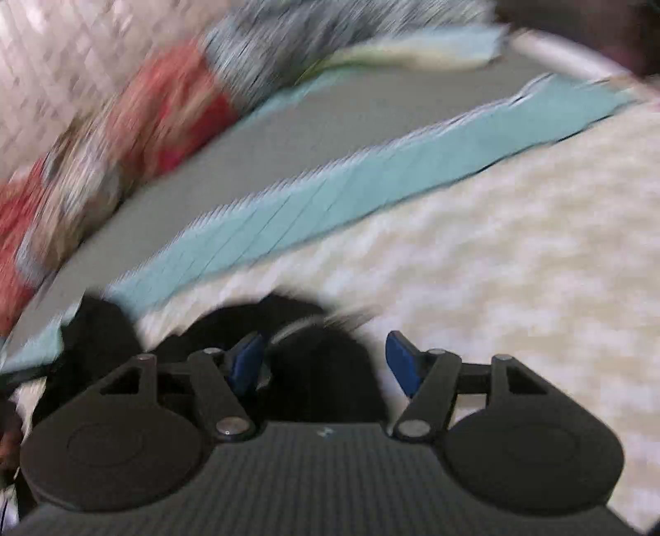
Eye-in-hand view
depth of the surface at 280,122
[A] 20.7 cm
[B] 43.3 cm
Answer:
[B]
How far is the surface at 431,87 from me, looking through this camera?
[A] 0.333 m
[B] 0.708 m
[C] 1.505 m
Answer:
[A]
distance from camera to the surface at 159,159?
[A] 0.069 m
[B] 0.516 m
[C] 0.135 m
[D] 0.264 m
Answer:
[B]
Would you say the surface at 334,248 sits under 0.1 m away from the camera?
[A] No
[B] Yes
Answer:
[A]
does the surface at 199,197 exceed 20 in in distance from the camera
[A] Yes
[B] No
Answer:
[B]
